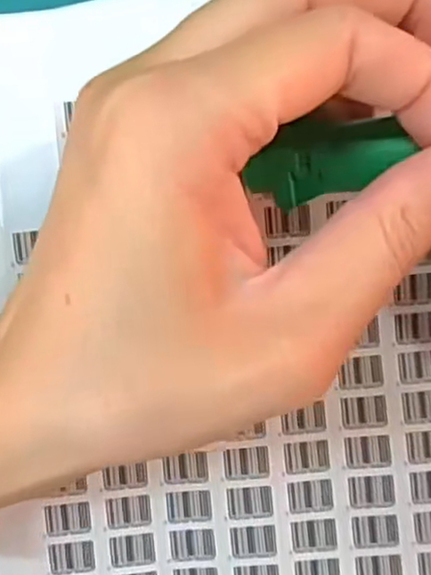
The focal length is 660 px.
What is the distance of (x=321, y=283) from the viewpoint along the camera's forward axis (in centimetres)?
13.1

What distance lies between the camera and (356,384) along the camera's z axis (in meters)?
0.229

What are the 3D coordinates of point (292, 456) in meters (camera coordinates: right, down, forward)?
(0.024, 0.054, 0.231)

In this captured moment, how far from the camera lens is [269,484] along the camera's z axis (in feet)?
0.759

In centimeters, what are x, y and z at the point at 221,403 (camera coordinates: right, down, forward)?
(0.1, 2.1, 13.2)

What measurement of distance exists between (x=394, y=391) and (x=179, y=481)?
0.077m

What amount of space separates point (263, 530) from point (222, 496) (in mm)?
18

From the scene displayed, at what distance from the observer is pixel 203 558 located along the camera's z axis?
23.5 cm

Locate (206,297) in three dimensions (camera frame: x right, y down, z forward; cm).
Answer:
(-0.2, 0.1, 12.8)

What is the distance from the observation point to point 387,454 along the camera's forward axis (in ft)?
0.763

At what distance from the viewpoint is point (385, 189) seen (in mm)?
138

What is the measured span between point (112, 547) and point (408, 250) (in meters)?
0.152

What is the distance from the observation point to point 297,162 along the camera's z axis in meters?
0.171

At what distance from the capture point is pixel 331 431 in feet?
0.757

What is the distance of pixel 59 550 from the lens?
0.230 metres

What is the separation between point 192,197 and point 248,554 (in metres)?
0.155
